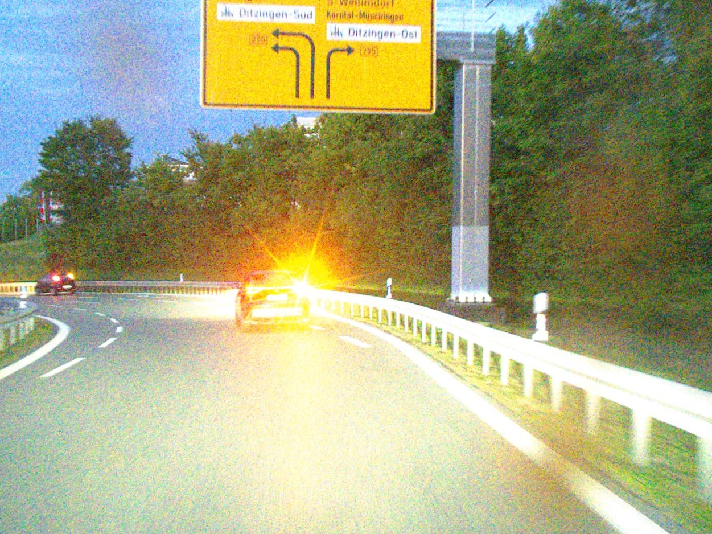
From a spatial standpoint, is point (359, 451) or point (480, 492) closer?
point (480, 492)

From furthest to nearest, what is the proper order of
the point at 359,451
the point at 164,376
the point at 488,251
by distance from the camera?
the point at 488,251 → the point at 164,376 → the point at 359,451

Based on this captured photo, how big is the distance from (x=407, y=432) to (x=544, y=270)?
1583cm

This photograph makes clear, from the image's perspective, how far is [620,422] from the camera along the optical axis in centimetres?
999

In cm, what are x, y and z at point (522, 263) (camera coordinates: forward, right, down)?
(2544, 456, -9)

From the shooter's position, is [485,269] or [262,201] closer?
[485,269]

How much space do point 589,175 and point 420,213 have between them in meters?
12.1

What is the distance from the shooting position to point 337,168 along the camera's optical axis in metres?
43.7

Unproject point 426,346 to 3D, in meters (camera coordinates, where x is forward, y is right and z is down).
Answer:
(18.96, 1.45, 1.57)

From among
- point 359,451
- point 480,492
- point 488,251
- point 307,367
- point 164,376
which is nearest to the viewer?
point 480,492

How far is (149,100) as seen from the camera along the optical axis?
23.0m

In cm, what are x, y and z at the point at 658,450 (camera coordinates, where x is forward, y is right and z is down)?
(831, 269, 156)

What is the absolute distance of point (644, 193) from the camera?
62.2 feet

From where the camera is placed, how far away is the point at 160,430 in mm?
9150

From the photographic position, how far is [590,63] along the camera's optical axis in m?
22.5

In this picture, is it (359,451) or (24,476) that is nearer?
(24,476)

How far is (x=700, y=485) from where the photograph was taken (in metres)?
6.80

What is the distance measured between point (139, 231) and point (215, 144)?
31.3 ft

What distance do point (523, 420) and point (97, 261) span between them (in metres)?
64.9

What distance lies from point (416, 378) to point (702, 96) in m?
8.66

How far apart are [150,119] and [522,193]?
32.7ft

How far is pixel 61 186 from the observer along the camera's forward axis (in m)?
72.1

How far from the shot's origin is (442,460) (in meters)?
7.63
